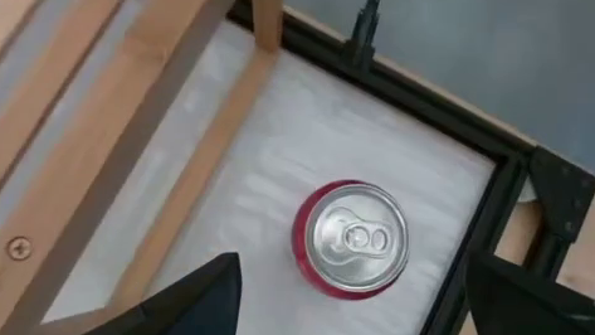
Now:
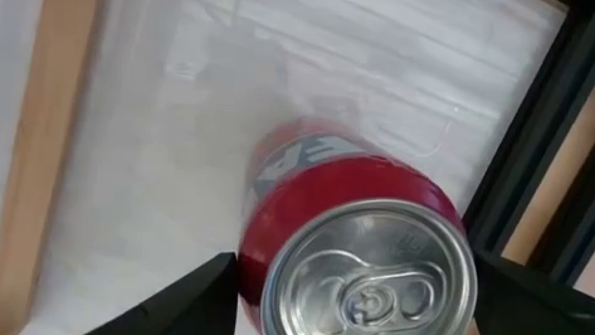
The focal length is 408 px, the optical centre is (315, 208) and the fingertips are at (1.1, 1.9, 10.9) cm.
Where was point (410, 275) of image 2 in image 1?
[378, 226]
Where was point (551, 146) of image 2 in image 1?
[494, 238]
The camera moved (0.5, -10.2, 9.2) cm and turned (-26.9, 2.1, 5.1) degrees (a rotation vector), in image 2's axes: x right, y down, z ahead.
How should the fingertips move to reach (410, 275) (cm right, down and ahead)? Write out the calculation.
Same point in image 1: (378, 226)
Lens distortion: small
Corrected for the turn = (378, 226) rotated by (26.9, -2.1, -5.1) degrees = (360, 18)
Disparity in y = 18 - 275 = -257 px
Pixels from centre = 18 - 208 = -190 px
Depth = (focal length * move down - pixels from centre * move ahead) / disparity = (408 * (-10.2) - (-190) * 9.2) / (-257) = (-4161.6 - (-1748)) / (-257) = -2413.6 / (-257) = 9.4 cm
Right of the camera = (x - centre x) * depth / focal length = (410 - 315) * 9.4 / 408 = 2.2 cm
Down from the camera = (y - centre y) * depth / focal length = (275 - 208) * 9.4 / 408 = 1.5 cm
From the fingertips = (right, down, depth) - fingertips = (2.2, 1.5, 9.4) - (1.1, 1.9, 10.9) = (1.1, -0.4, -1.5) cm
Would closing now pinch that exact spot? yes
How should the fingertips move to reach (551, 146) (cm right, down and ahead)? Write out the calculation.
Same point in image 1: (494, 238)
Lens distortion: small
Corrected for the turn = (494, 238) rotated by (26.9, -2.1, -5.1) degrees = (484, 21)
Disparity in y = 21 - 146 = -125 px
Pixels from centre = 21 - 208 = -187 px
Depth = (focal length * move down - pixels from centre * move ahead) / disparity = (408 * (-10.2) - (-187) * 9.2) / (-125) = (-4161.6 - (-1720.4)) / (-125) = -2441.2 / (-125) = 19.5 cm
Right of the camera = (x - centre x) * depth / focal length = (551 - 315) * 19.5 / 408 = 11.3 cm
Down from the camera = (y - centre y) * depth / focal length = (146 - 208) * 19.5 / 408 = -3.0 cm
From the fingertips = (right, down, depth) - fingertips = (11.3, -3.0, 19.5) - (1.1, 1.9, 10.9) = (10.2, -4.9, 8.6) cm
Would closing now pinch that exact spot? no
